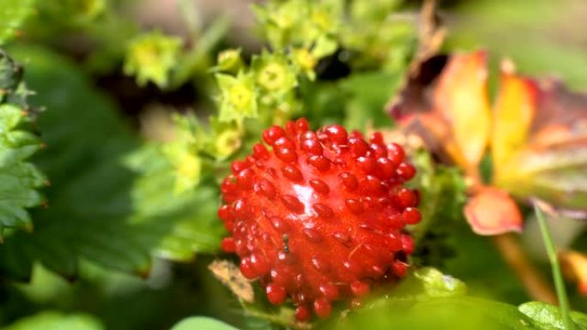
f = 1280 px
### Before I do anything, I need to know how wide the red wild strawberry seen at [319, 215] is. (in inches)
Approximately 0.4 inches.

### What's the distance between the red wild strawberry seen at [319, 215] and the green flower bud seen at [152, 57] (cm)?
I get 2.7 centimetres.

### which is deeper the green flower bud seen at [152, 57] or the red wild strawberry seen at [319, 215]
Farther: the green flower bud

